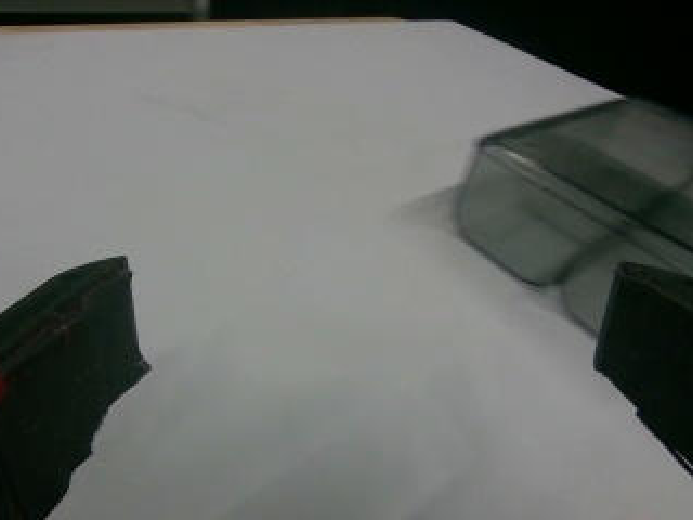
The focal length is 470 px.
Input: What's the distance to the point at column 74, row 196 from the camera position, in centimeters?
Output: 20.2
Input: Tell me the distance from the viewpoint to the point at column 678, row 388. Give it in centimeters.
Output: 7.7
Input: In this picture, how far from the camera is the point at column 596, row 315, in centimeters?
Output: 20.1
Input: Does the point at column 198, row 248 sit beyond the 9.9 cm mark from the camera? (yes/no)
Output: Yes.
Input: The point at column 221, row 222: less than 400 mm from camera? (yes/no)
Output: Yes.
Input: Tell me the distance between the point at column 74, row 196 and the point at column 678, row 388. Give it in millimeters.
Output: 220
